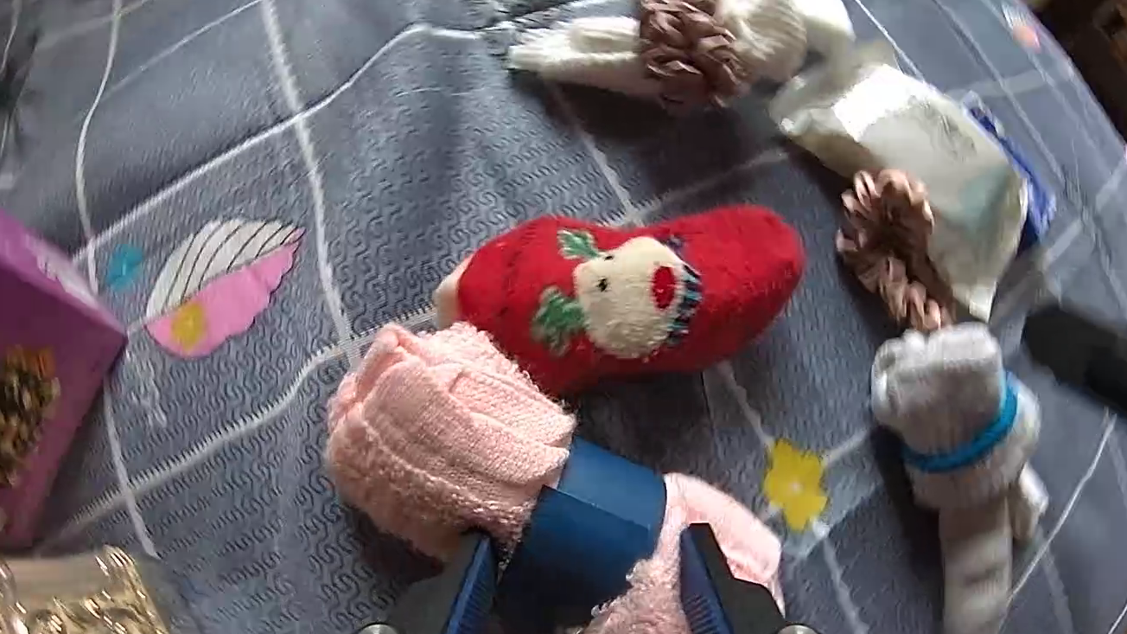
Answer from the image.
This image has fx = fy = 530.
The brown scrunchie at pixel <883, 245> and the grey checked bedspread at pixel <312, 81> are 227 millimeters apart.
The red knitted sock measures 38 millimeters across.
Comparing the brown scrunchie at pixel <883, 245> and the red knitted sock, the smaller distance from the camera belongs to the red knitted sock.
